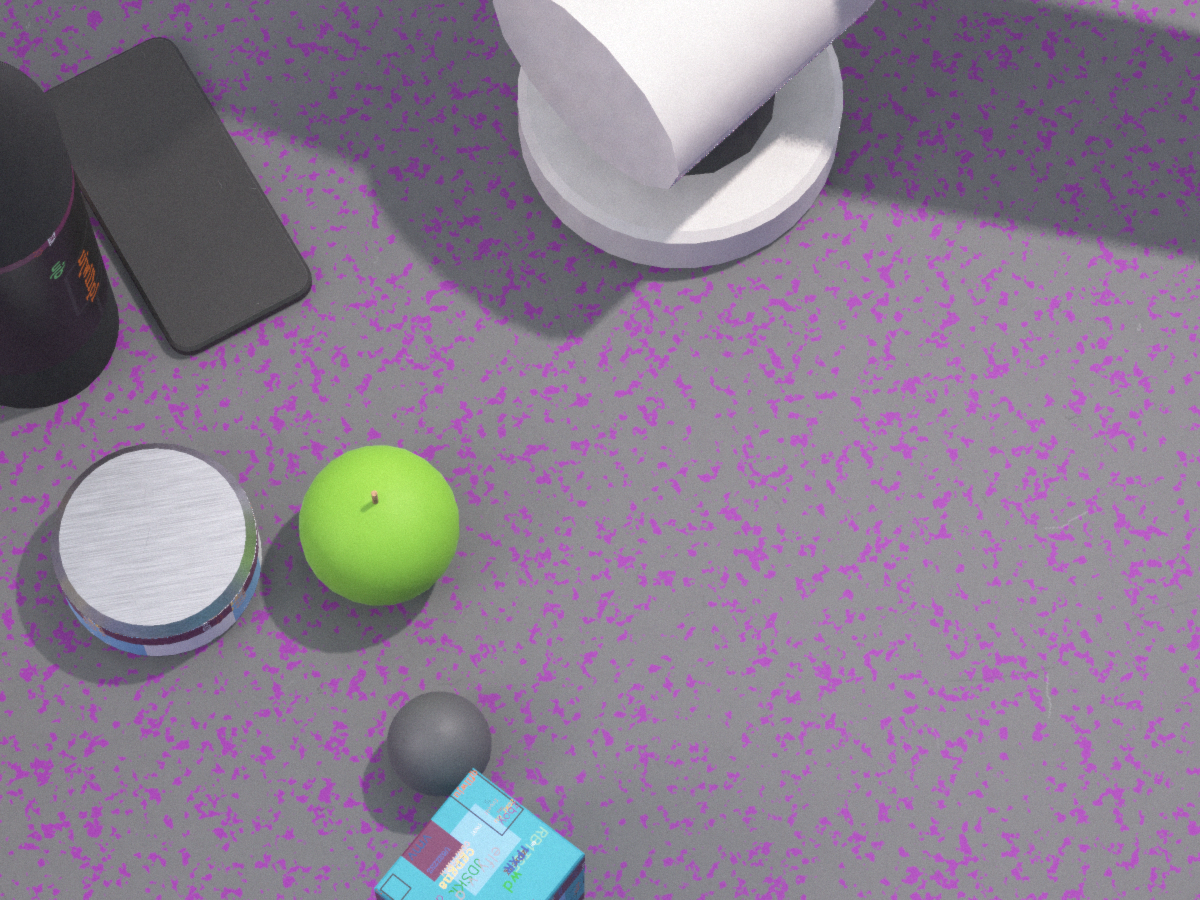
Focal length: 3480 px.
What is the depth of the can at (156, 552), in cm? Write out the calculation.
True size ≈ 8.8 cm
Opposite edges: (130, 447), (181, 652)
Size in the image = sqrt((181 - 130)^2 + (652 - 447)^2) = 211 px
Depth = focal length * true size / size in the image = 3480 * 8.8 / 211 = 145.1 cm
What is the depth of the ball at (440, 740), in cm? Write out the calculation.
True size ≈ 4.2 cm
Opposite edges: (395, 770), (482, 713)
Size in the image = sqrt((482 - 395)^2 + (770 - 713)^2) = 104 px
Depth = focal length * true size / size in the image = 3480 * 4.2 / 104 = 140.5 cm
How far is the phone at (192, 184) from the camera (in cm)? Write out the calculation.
True size ≈ 6.9 cm
Opposite edges: (106, 234), (242, 156)
Size in the image = sqrt((242 - 106)^2 + (234 - 156)^2) = 157 px
Depth = focal length * true size / size in the image = 3480 * 6.9 / 157 = 152.9 cm
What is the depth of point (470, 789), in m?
1.353
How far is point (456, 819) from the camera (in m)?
1.349
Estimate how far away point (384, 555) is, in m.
1.412
